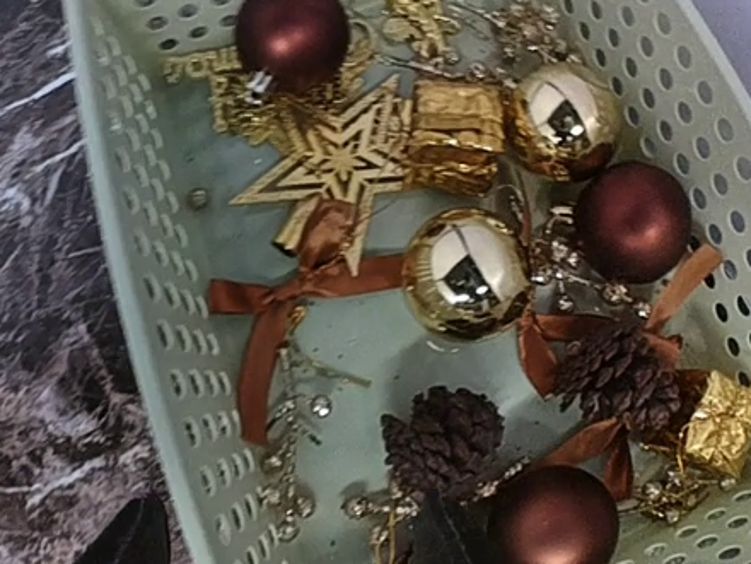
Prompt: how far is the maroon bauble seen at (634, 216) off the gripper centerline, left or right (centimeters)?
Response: In the left-right direction, the maroon bauble seen at (634, 216) is displaced from the claw by 12.5 cm to the right.

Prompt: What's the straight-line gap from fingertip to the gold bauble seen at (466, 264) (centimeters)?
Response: Distance from the claw tips to the gold bauble seen at (466, 264) is estimated at 12.2 cm.

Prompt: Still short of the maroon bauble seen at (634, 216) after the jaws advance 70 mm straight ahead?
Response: Yes

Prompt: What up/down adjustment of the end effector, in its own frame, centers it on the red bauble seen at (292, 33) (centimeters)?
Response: The up/down move of the end effector in its own frame that lines it up with the red bauble seen at (292, 33) is 6.2 cm up.

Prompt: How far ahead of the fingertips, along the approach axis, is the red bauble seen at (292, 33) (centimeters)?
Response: The along-axis distance from the fingertips to the red bauble seen at (292, 33) works out to 16.8 cm.

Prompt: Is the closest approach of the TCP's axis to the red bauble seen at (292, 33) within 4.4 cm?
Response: No

